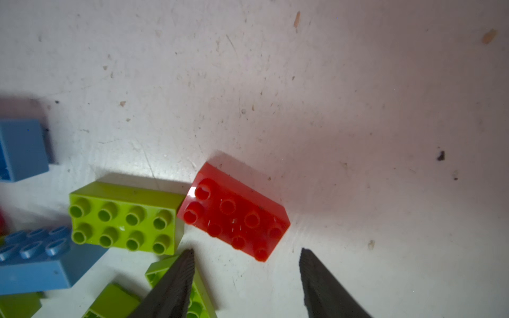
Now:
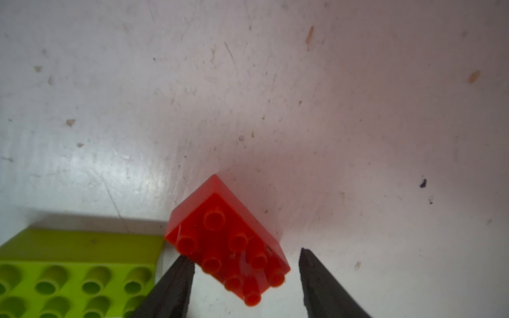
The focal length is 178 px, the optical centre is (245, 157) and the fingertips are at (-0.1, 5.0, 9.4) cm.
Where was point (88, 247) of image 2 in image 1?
[131, 195]
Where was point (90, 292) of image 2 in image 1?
[131, 224]
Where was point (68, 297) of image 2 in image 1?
[117, 227]
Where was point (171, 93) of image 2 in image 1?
[188, 78]
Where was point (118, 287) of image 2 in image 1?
[149, 222]
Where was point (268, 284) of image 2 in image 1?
[268, 238]
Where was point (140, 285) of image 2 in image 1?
[164, 223]
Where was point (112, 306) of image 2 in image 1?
[145, 240]
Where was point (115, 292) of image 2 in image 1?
[148, 229]
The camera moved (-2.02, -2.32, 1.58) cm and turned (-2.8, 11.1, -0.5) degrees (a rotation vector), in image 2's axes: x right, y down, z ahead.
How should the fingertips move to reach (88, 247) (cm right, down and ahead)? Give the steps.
Match in image 1: (131, 195)
Lens distortion: small
Corrected for the turn = (131, 195) rotated by (2.8, -11.1, 0.5) degrees = (76, 190)
Disparity in y = 190 − 247 = -57 px
Pixels from centre = 190 − 157 = 33 px
Depth = (focal length × move down − pixels from centre × move ahead) ÷ disparity = (178 × (-2.32) − 33 × 1.58) ÷ (-57) = (-412.96 − 52.14) ÷ (-57) = -465.1 ÷ (-57) = 8.2 cm
Right of the camera ≈ -7.1 cm
Down from the camera ≈ 3.9 cm
Offset = (right, down, depth) − fingertips = (-7.1, 3.9, 8.2) − (-0.1, 5.0, 9.4) = (-7.0, -1.1, -1.2) cm
Between the fingers? no
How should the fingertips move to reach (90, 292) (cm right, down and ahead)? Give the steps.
Match in image 1: (131, 224)
Lens distortion: small
Corrected for the turn = (131, 224) rotated by (2.8, -11.1, 0.5) degrees = (77, 223)
Disparity in y = 223 − 292 = -69 px
Pixels from centre = 223 − 157 = 66 px
Depth = (focal length × move down − pixels from centre × move ahead) ÷ disparity = (178 × (-2.32) − 66 × 1.58) ÷ (-69) = (-412.96 − 104.28) ÷ (-69) = -517.24 ÷ (-69) = 7.5 cm
Right of the camera ≈ -6.5 cm
Down from the camera ≈ 5.3 cm
Offset = (right, down, depth) − fingertips = (-6.5, 5.3, 7.5) − (-0.1, 5.0, 9.4) = (-6.4, 0.3, -1.9) cm
Between the fingers? no
